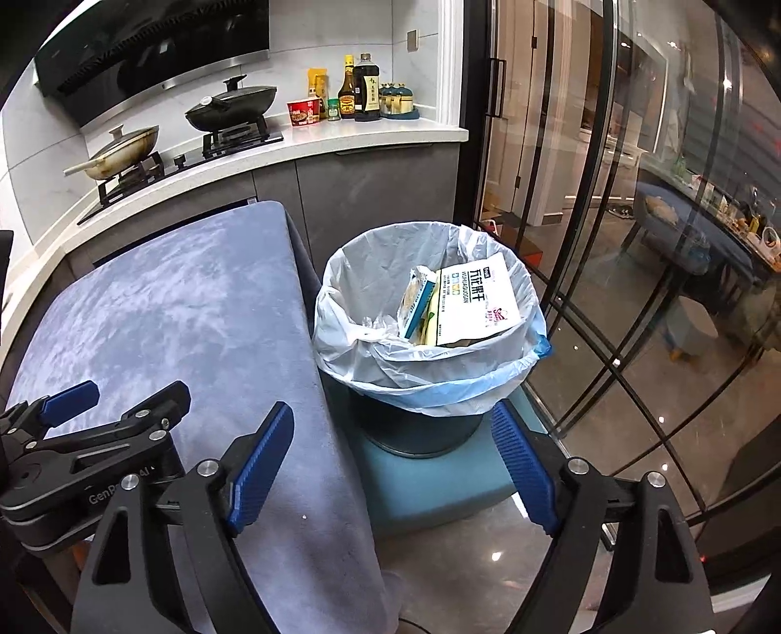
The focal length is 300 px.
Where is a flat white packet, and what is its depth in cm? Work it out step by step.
Location: (476, 305)
Endpoints: (426, 315), (513, 290)
Apparent size = sqrt((513 - 426)^2 + (315 - 290)^2) = 91 px
True size: about 10.5 cm
Depth = focal length * true size / apparent size = 300 * 10.5 / 91 = 34.6 cm
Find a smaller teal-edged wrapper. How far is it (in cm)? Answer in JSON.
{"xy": [417, 305], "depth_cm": 36.5}
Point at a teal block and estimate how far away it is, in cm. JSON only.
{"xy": [439, 483], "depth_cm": 42.8}
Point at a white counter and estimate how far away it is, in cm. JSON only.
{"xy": [302, 142], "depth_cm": 66.3}
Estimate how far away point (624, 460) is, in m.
0.798
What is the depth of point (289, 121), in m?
0.988
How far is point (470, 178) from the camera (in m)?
0.917
